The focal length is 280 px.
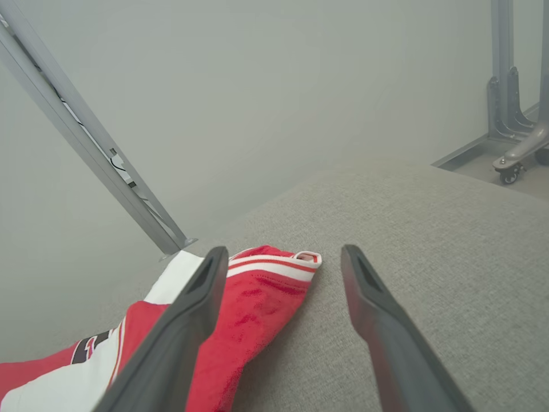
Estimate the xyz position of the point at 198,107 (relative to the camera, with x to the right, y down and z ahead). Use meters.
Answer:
(-0.158, -0.207, 0.590)

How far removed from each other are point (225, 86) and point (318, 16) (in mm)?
245

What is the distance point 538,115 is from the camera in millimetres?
689

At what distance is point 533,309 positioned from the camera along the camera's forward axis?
0.488ft

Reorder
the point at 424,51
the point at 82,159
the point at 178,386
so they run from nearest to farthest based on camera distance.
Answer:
1. the point at 178,386
2. the point at 82,159
3. the point at 424,51

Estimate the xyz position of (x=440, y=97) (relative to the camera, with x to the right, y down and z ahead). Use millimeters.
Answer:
(444, -291, 734)

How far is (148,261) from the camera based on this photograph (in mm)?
676

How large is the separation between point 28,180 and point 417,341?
2.306 ft

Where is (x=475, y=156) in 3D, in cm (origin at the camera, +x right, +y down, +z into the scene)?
(62.7, -15.4, 85.0)

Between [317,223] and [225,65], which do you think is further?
[225,65]

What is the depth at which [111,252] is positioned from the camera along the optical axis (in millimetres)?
641

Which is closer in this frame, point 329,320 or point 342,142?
point 329,320

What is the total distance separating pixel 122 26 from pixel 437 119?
77.6 centimetres

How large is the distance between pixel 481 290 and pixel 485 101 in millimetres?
854

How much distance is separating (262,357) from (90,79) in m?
0.58

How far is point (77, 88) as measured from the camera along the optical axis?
52.2 centimetres

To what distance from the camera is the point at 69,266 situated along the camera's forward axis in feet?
2.04

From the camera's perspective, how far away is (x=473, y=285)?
175 millimetres

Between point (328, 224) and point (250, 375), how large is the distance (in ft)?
0.53

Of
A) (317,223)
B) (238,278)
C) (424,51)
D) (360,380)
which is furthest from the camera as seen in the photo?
(424,51)

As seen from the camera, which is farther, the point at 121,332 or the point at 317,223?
the point at 317,223

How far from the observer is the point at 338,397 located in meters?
0.15

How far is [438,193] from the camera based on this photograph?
0.27 m
